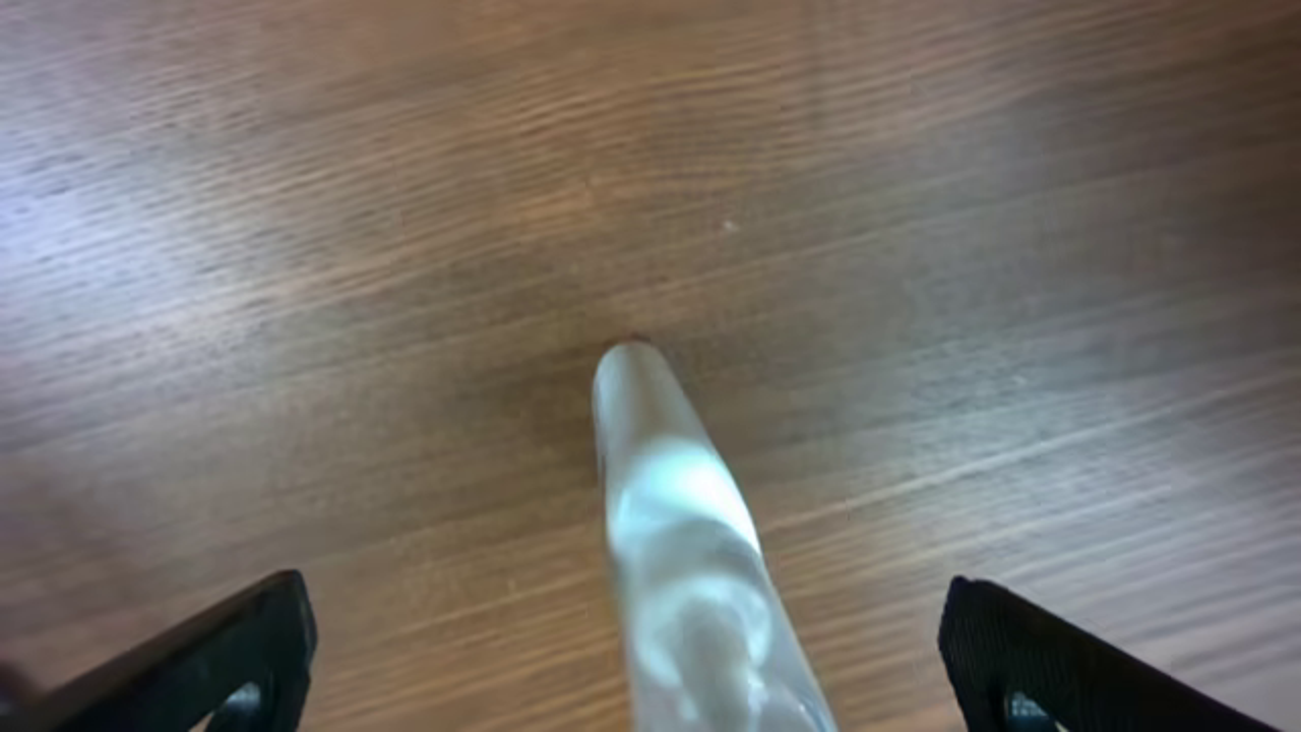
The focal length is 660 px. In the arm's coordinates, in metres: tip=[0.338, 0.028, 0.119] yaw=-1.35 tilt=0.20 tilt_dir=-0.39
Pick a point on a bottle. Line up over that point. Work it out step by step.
Bottle: at (720, 678)
Going straight down, the gripper lands at: (624, 500)
Offset right in the image ~ 0.013 m
Offset up in the image ~ -0.017 m
Image right, in the arm's axes = (cos(yaw), sin(yaw)) = (cos(-1.35), sin(-1.35)) = (0.219, -0.976)
Image up, in the arm's axes = (-sin(yaw), cos(yaw)) = (0.976, 0.219)
Move = offset right * image right + offset up * image up = 0.013 * (0.219, -0.976) + (-0.017) * (0.976, 0.219) = (-0.014, -0.016) m
New position = tip + move = (0.338, 0.028) + (-0.014, -0.016) = (0.324, 0.012) m
Distance to move = sqrt((-0.014)**2 + (-0.016)**2) = 0.021 m
Already lined up (within 0.02 m)? 0.021 >= 0.02, so no
